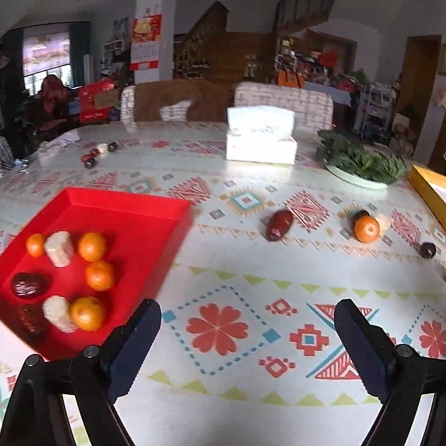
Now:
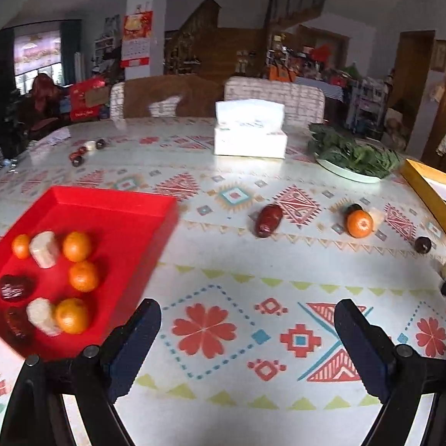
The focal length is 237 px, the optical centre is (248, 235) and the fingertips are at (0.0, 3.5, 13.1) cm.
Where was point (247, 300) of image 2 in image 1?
[258, 301]
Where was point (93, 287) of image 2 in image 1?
[109, 287]
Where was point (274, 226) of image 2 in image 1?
[285, 230]
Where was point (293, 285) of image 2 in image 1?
[303, 287]
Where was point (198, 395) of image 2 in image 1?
[211, 391]
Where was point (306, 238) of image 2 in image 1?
[315, 242]
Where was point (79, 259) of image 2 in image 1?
[95, 258]
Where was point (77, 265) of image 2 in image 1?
[93, 264]
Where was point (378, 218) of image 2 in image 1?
[385, 224]
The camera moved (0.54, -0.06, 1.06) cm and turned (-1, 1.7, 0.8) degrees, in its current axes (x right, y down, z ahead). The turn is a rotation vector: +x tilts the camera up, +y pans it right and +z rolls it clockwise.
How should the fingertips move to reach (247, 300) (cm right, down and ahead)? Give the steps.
In image 1: (258, 301)
Lens distortion: small
Without the rotation = (258, 301) rotated by (1, -1.7, -0.8) degrees = (252, 296)
Disparity in x = 252 - 247 = 5 px, too small to triangulate
Depth by eye ≈ 21.6 cm
Right of the camera ≈ -0.1 cm
Down from the camera ≈ 6.1 cm
From the fingertips = (right, down, depth) - fingertips = (-0.1, 6.1, 21.6) - (0.0, 3.5, 13.1) = (-0.1, 2.6, 8.5) cm
Between the fingers? no
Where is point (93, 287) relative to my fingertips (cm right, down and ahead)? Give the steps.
In image 1: (109, 287)
Lens distortion: too large to triangulate
Depth by eye ≈ 18.8 cm
Right of the camera ≈ -14.8 cm
Down from the camera ≈ 5.0 cm
From the fingertips = (right, down, depth) - fingertips = (-14.8, 5.0, 18.8) - (0.0, 3.5, 13.1) = (-14.8, 1.5, 5.7) cm
Between the fingers? no
